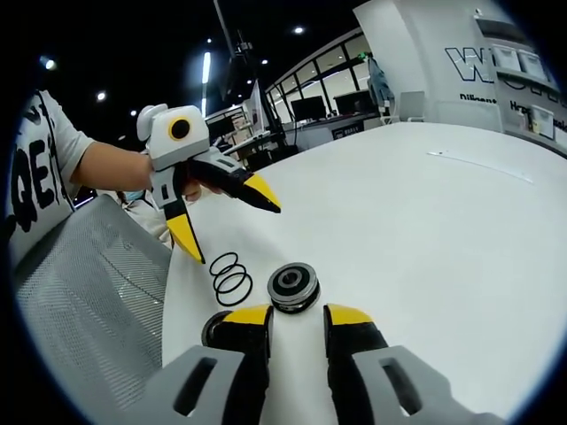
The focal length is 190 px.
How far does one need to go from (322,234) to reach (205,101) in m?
4.889

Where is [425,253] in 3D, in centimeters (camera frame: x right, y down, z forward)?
(12.3, 3.4, 14.0)

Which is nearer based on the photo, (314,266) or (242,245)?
(314,266)

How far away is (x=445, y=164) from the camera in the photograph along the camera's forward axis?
0.275 m

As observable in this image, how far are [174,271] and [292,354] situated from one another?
0.767ft

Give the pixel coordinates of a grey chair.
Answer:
(89,293)

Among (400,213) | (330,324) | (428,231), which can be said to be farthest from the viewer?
(400,213)

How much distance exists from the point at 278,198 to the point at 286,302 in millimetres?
250

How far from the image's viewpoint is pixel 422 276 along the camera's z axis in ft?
0.401

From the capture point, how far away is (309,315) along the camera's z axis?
0.132 metres

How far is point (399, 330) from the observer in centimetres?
9.5

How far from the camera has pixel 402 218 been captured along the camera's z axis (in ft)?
0.637

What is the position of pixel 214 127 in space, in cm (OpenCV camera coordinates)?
(-134.7, -155.9, 277.0)

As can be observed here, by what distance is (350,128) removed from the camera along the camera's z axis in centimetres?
198.0

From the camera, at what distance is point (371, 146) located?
1.670 feet

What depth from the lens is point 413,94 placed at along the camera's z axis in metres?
1.457

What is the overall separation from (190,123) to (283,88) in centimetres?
520.2

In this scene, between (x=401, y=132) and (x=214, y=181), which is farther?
(x=401, y=132)
